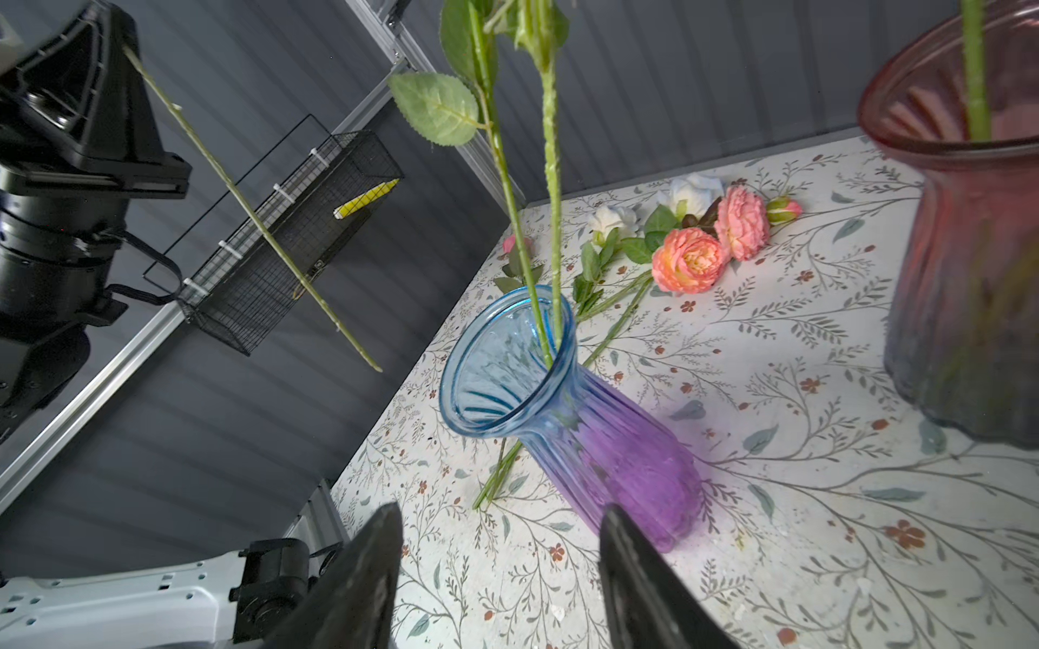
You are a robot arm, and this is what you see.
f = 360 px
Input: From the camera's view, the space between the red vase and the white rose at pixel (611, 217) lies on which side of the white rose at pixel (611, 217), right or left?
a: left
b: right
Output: b
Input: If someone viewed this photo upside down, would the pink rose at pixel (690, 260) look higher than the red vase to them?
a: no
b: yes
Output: b
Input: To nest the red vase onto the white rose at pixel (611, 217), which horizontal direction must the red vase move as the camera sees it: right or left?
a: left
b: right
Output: a
